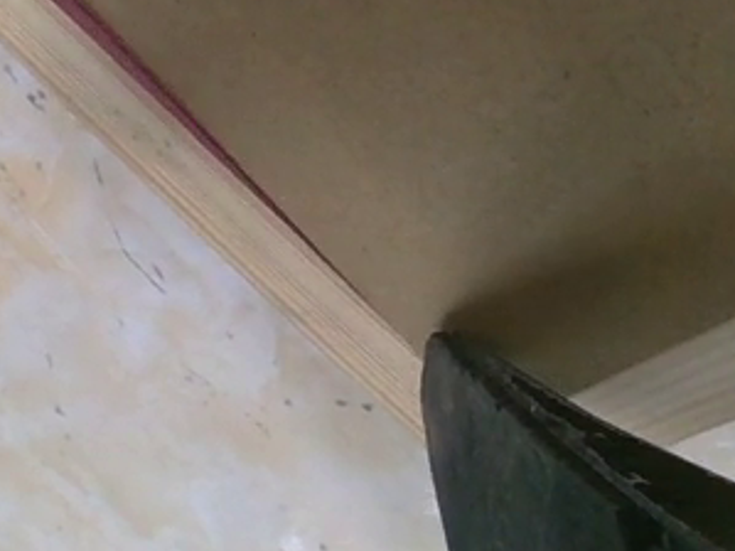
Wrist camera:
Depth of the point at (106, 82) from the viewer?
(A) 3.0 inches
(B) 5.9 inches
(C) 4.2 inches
B
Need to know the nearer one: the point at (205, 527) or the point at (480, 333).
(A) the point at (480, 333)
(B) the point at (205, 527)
A
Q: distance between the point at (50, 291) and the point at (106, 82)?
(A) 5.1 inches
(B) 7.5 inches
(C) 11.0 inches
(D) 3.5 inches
D
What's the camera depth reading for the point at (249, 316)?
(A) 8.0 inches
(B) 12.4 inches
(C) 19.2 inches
A
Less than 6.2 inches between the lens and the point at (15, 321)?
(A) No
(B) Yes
A
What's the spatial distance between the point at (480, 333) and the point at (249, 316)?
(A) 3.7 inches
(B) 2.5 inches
B
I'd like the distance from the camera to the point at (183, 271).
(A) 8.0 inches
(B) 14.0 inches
A
